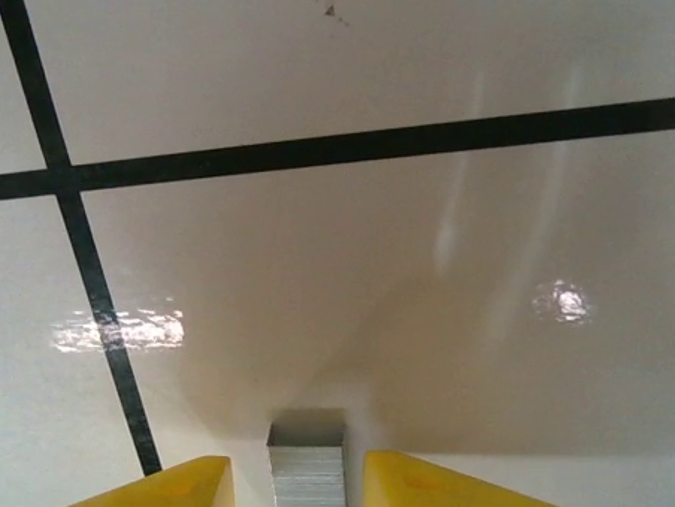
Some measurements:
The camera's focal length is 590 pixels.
The depth at point (654, 313) is 88 mm.
In this photo, of point (115, 115) and point (607, 492), the more distant one is point (607, 492).
Point (453, 304) appears at a camera distance of 89 mm.
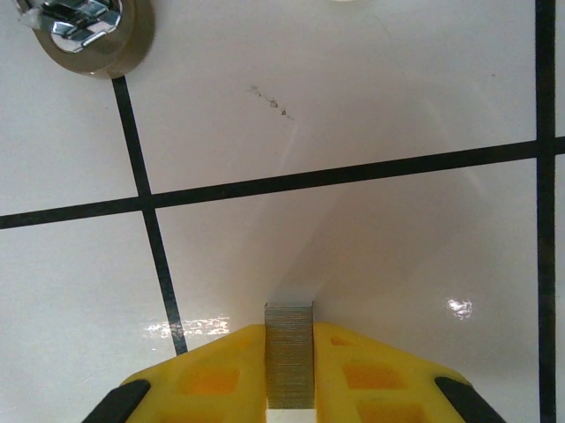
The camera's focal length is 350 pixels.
The depth at point (185, 289) is 100 mm.
Point (457, 48) appears at a camera distance of 77 mm.
